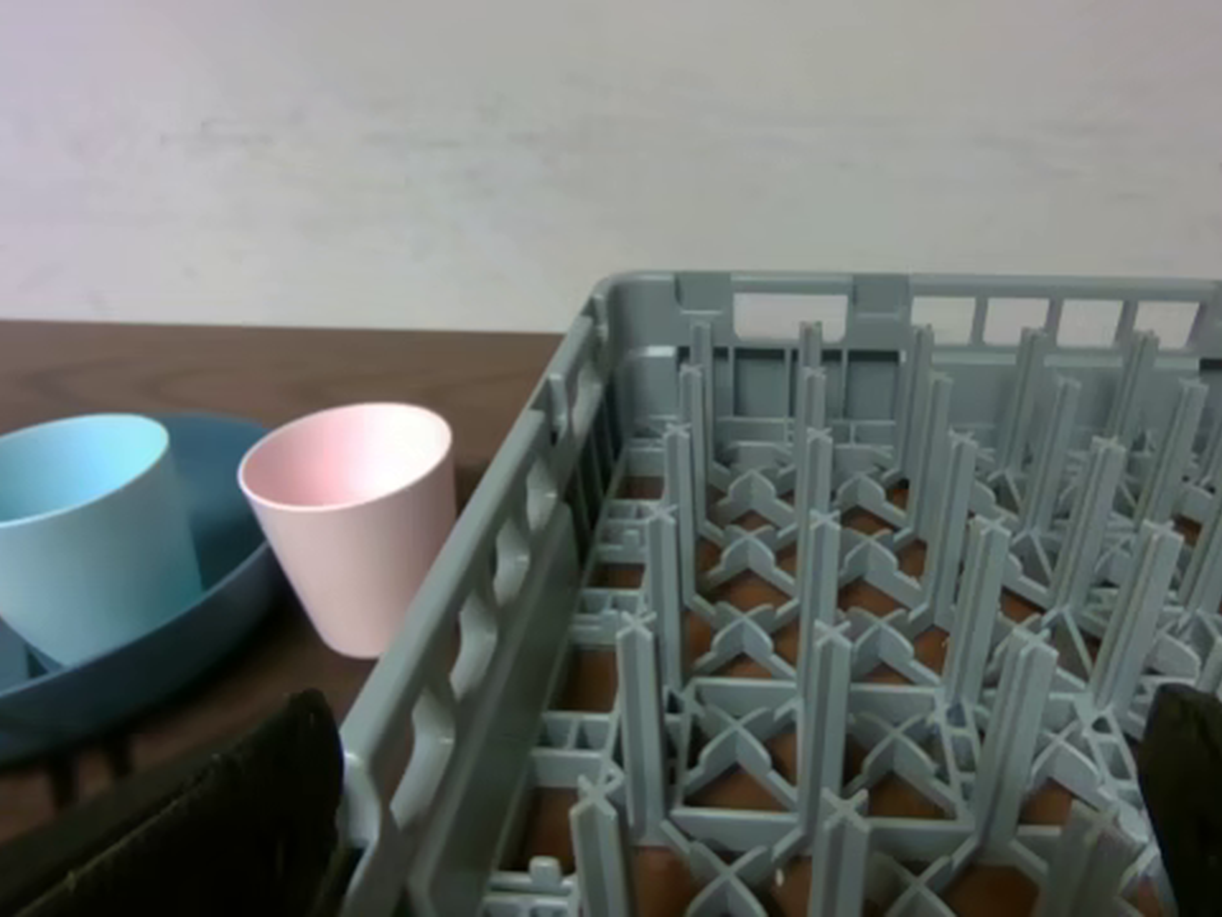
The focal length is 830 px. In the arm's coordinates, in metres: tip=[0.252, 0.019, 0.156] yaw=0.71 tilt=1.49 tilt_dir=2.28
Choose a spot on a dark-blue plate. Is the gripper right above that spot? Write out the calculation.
Dark-blue plate: at (36, 704)
Spot straight below the gripper: below the picture
Offset right in the picture ≈ -0.224 m
Offset up in the picture ≈ 0.123 m
Picture right, in the arm's axes = (cos(yaw), sin(yaw)) = (cos(0.71), sin(0.71)) = (0.758, 0.652)
Picture up, in the arm's axes = (-sin(yaw), cos(yaw)) = (-0.652, 0.758)
Move = offset right × picture right + offset up × picture up = -0.224 × (0.758, 0.652) + 0.123 × (-0.652, 0.758) = (-0.250, -0.053) m
Goal = tip + move = (0.252, 0.019) + (-0.250, -0.053) = (0.002, -0.034) m
Length of the move = √((-0.250)² + (-0.053)²) = 0.256 m
Lined up (within 0.02 m)? 0.256 ≥ 0.02, so no
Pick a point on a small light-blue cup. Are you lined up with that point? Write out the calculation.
Small light-blue cup: at (64, 551)
Spot straight below the gripper: below the picture
Offset right in the picture ≈ -0.225 m
Offset up in the picture ≈ 0.157 m
Picture right, in the arm's axes = (cos(yaw), sin(yaw)) = (cos(0.71), sin(0.71)) = (0.758, 0.652)
Picture up, in the arm's axes = (-sin(yaw), cos(yaw)) = (-0.652, 0.758)
Move = offset right × picture right + offset up × picture up = -0.225 × (0.758, 0.652) + 0.157 × (-0.652, 0.758) = (-0.273, -0.028) m
Goal = tip + move = (0.252, 0.019) + (-0.273, -0.028) = (-0.021, -0.009) m
Length of the move = √((-0.273)² + (-0.028)²) = 0.274 m
Lined up (within 0.02 m)? 0.274 ≥ 0.02, so no
